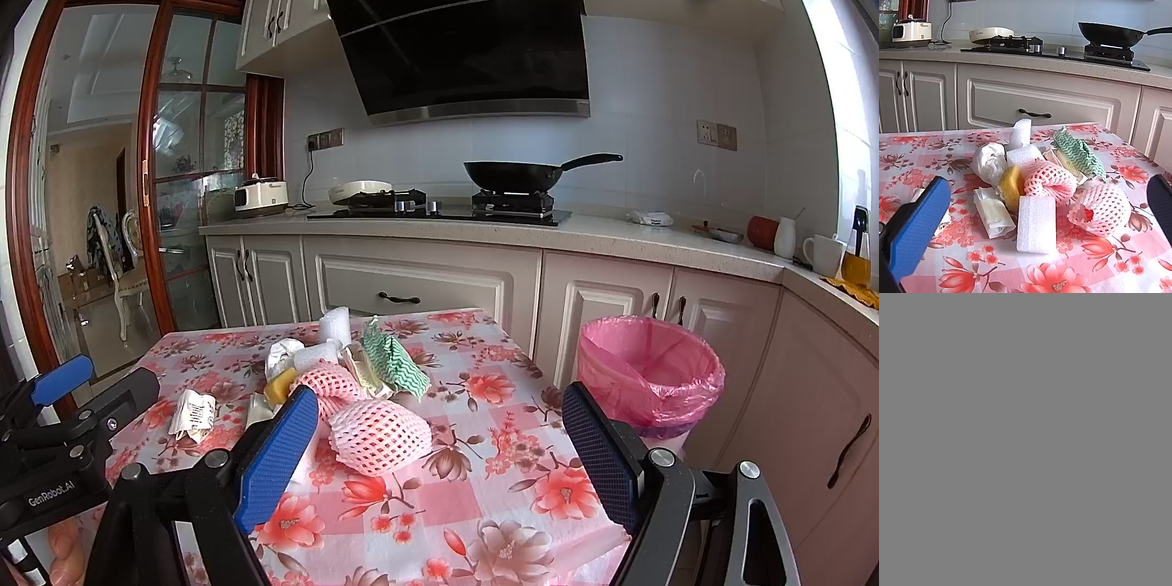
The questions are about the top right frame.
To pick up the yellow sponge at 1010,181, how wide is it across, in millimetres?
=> The yellow sponge at 1010,181: about 42 millimetres.
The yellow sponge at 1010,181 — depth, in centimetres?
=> Estimated at 35.2 centimetres.
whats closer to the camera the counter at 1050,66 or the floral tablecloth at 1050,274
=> The floral tablecloth, by the look of it.
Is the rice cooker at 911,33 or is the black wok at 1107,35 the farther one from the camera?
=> The rice cooker is more distant.
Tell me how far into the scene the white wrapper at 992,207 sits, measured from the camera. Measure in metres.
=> The white wrapper at 992,207 sits about 0.342 metres away.
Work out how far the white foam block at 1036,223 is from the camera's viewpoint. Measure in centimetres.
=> The white foam block at 1036,223 sits about 29.6 centimetres away.
